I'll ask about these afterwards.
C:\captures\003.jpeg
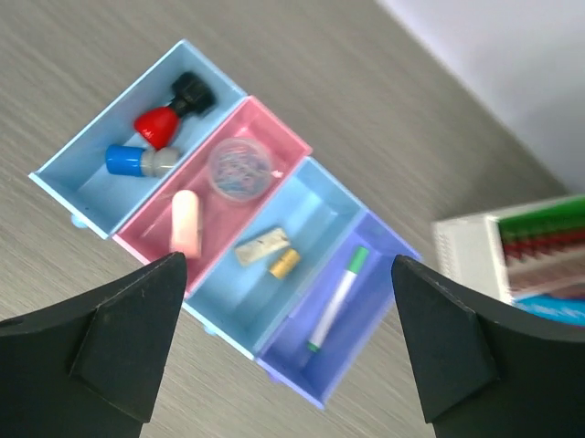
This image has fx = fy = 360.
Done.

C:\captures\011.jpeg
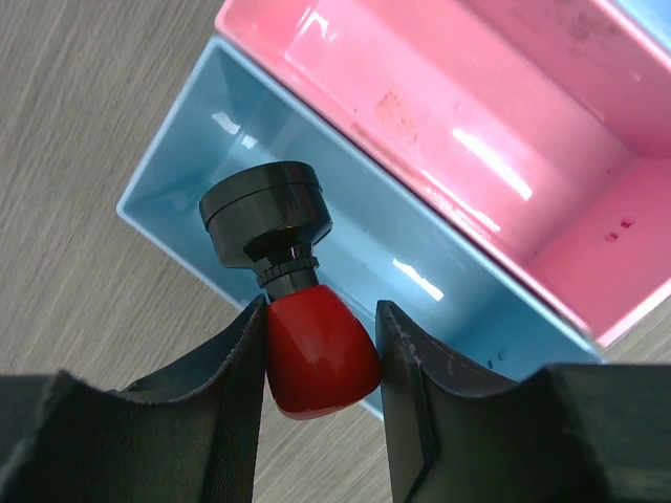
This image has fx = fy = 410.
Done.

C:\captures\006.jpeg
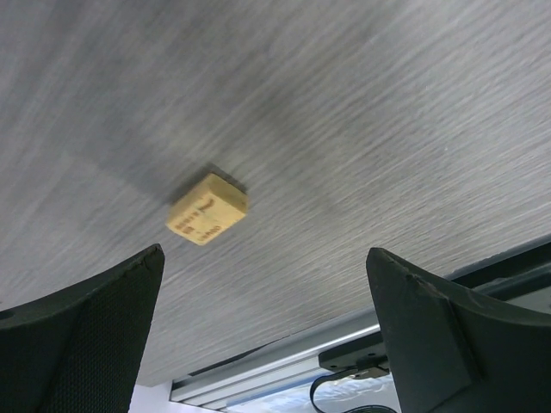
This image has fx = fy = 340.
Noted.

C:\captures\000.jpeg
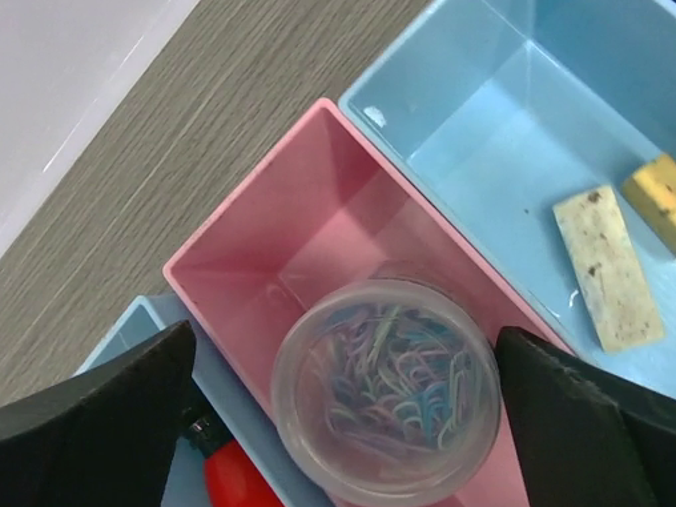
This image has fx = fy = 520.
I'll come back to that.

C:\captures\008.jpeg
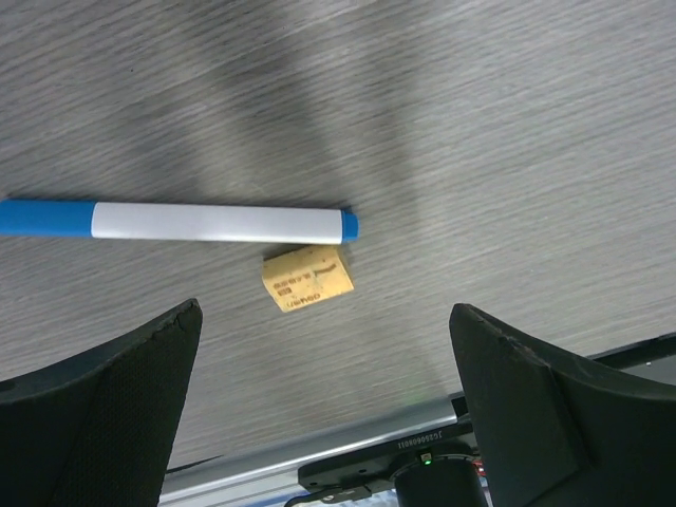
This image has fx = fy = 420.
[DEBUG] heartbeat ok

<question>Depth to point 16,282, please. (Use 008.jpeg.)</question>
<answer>about 16.4cm</answer>
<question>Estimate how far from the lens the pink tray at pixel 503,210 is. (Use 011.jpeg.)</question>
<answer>about 19.8cm</answer>
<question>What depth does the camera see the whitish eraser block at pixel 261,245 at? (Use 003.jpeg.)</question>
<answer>about 36.2cm</answer>
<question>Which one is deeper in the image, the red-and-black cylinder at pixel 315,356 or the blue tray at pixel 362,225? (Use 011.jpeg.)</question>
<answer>the blue tray</answer>
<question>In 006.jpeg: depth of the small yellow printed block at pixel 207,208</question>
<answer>about 14.5cm</answer>
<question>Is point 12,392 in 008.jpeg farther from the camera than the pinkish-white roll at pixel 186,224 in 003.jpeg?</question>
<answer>no</answer>
